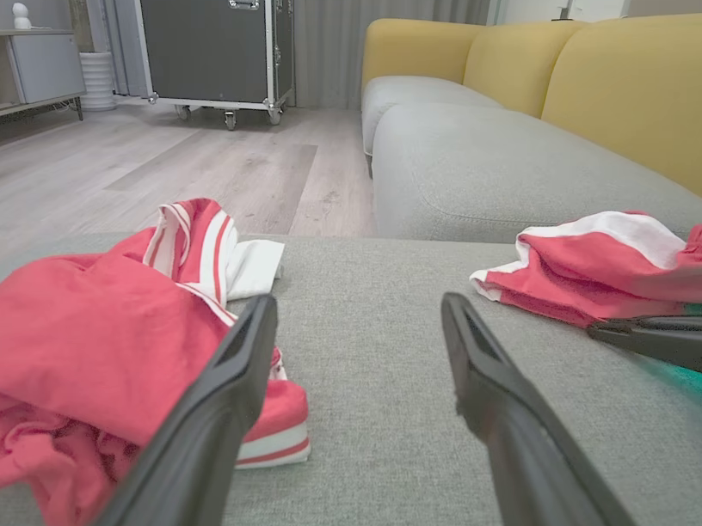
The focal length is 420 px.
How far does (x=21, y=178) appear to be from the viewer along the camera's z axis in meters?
1.589

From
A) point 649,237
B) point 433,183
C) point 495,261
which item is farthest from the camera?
point 433,183

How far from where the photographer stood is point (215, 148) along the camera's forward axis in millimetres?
2124

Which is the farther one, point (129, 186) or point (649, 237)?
point (129, 186)

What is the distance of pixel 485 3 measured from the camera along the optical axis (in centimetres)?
313.7

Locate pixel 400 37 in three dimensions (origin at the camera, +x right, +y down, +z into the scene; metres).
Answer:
(0.292, -1.327, 2.484)

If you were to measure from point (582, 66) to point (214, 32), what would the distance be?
1831 mm

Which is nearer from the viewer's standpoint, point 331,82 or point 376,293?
point 376,293

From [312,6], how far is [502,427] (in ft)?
11.933

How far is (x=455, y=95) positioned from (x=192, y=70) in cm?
146.0

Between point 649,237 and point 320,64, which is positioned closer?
point 649,237

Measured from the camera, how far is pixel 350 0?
312.1cm

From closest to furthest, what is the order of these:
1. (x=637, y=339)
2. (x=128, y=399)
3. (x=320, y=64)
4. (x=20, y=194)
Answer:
(x=128, y=399) → (x=637, y=339) → (x=20, y=194) → (x=320, y=64)

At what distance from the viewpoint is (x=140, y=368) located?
18.3 cm

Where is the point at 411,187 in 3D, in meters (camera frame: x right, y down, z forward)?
(0.108, -0.132, 0.744)

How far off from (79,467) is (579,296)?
0.313 metres

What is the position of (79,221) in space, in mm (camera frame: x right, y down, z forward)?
(-827, -127, 1283)

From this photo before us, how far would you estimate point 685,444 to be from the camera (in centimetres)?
20.1

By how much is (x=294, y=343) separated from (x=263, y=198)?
4.389 ft

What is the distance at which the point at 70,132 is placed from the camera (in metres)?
2.247

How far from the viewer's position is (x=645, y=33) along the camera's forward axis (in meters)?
1.043

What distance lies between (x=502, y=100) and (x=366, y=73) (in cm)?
110.1

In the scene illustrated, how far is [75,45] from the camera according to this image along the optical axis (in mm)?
2319
